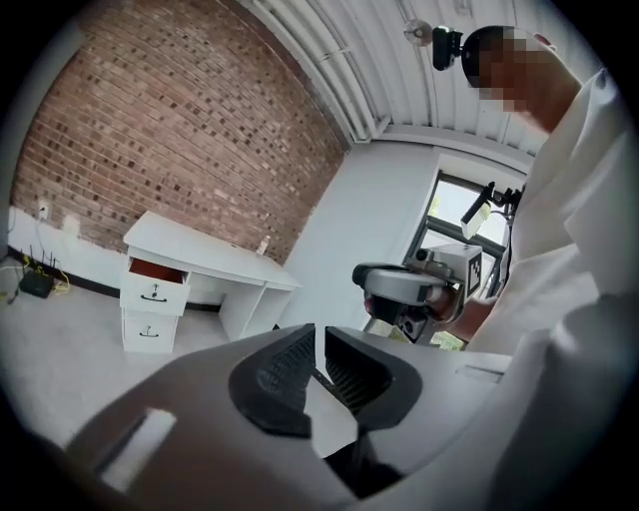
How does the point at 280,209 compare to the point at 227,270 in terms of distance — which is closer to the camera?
the point at 227,270

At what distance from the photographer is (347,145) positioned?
177.3 centimetres

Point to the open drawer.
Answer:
(154, 272)

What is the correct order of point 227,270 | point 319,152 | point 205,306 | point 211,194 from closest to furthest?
point 227,270, point 211,194, point 205,306, point 319,152

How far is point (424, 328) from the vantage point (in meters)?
0.167

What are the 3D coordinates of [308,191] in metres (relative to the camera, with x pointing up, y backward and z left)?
(0.726, -1.650, 0.131)

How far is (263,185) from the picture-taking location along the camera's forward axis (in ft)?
4.121

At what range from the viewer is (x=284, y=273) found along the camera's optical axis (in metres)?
1.358

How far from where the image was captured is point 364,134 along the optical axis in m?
1.446

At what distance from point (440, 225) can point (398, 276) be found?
1.624 meters

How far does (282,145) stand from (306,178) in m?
0.439

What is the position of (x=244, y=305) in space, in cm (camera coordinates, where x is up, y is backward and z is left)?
(-41.9, -111.4, 61.0)

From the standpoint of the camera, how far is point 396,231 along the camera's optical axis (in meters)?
1.282

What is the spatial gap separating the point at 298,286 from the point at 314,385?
0.945 m

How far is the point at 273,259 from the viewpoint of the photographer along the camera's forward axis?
5.245 ft

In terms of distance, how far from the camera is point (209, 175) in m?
0.903

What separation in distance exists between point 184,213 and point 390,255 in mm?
1705

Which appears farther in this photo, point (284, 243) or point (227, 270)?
point (284, 243)
